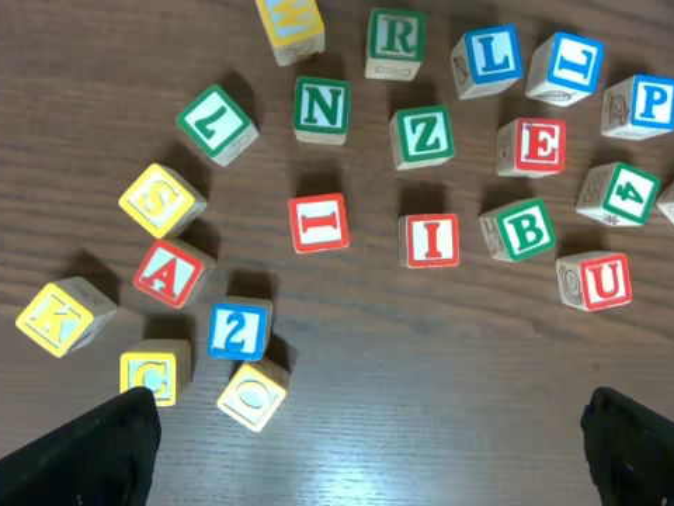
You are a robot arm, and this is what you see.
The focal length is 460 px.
Left or right: where is the red-bordered cube at pixel (318, 219) relative to the jaws?
A: left
B: right
A
Is the block at pixel (69, 311) left or right of the robot hand?
A: left
B: right
A
How far should I advance the hand so its fingertips are level with the block at pixel (69, 311)?
A: 3 in
B: 1 in
C: 5 in
D: 2 in
C
How far must the end effector move forward until its tips are level with the red-bordered cube at pixel (318, 219)?
A: 3 in
B: 27 in
C: 13 in
D: 6 in
D
